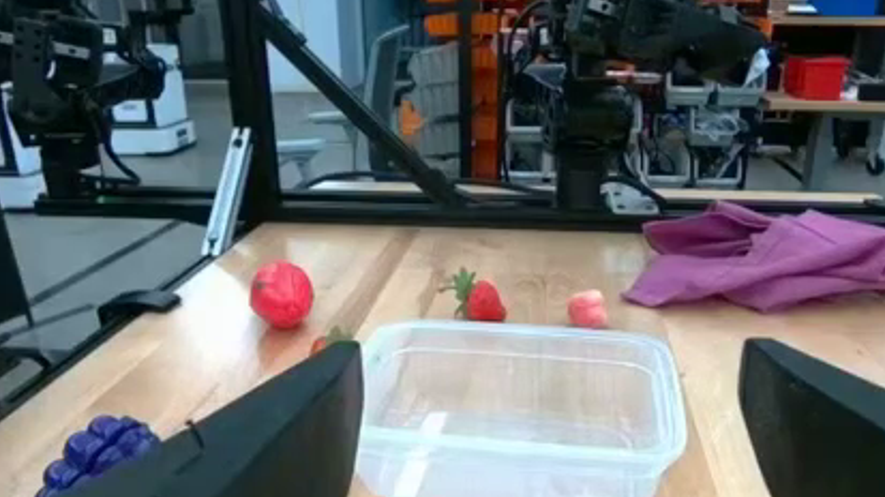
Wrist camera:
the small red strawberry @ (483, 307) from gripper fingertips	43.2 centimeters
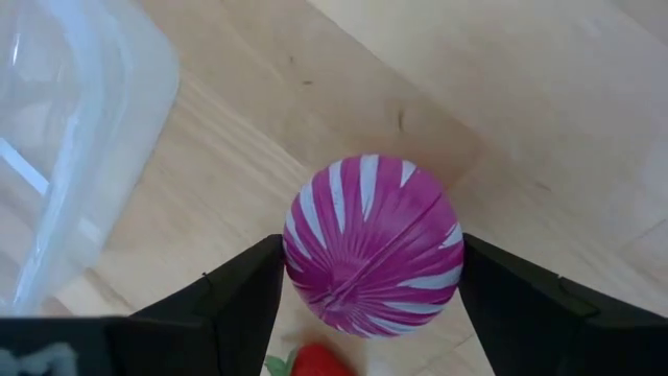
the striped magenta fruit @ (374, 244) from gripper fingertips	2.2 centimeters
